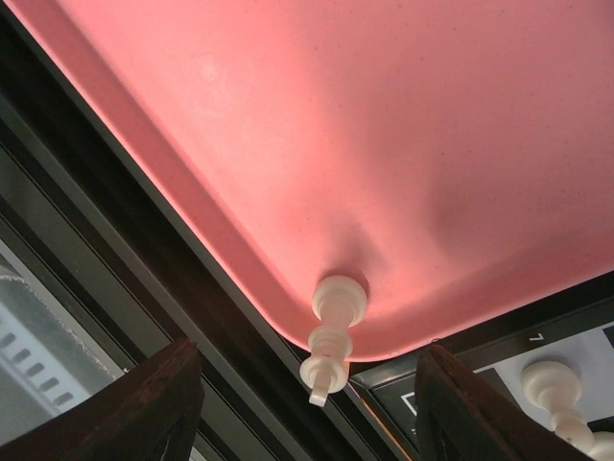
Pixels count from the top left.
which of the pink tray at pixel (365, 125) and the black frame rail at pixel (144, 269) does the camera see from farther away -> The black frame rail is farther.
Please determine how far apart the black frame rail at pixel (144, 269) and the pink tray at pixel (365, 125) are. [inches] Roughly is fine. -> ~4 inches
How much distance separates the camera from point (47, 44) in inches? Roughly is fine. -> That's 4 inches.
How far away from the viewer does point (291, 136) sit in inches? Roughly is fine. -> About 5 inches.
